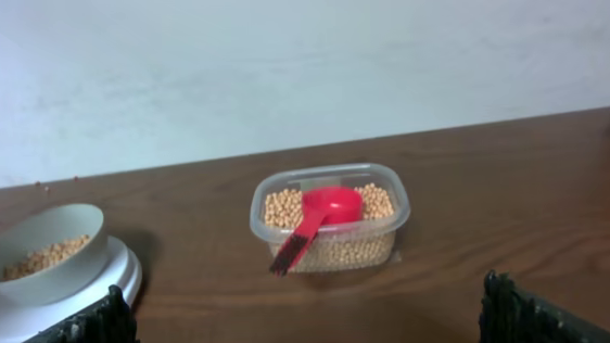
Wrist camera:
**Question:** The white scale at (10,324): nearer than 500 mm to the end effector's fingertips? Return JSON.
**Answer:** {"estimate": true}

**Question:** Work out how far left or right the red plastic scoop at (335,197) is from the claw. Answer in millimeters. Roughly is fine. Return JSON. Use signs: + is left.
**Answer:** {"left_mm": -40}

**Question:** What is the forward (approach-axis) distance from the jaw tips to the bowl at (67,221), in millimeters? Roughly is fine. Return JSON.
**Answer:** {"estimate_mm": 274}

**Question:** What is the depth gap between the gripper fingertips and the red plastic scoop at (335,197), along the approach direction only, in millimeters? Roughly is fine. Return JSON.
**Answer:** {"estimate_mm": 280}

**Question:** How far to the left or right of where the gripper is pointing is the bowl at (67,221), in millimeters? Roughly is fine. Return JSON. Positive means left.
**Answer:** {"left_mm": 263}

